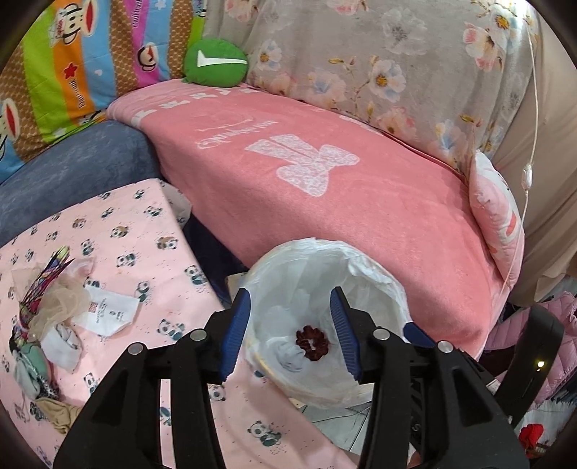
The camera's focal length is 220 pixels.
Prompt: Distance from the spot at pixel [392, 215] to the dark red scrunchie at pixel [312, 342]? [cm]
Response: about 34.0 centimeters

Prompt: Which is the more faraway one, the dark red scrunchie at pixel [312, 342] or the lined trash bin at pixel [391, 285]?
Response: the dark red scrunchie

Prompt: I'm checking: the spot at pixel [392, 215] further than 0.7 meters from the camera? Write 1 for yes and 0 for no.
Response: 0

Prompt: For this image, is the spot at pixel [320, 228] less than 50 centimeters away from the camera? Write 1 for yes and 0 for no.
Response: 1

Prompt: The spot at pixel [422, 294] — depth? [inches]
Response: about 13.2 inches

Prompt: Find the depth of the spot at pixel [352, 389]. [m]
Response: about 0.217 meters

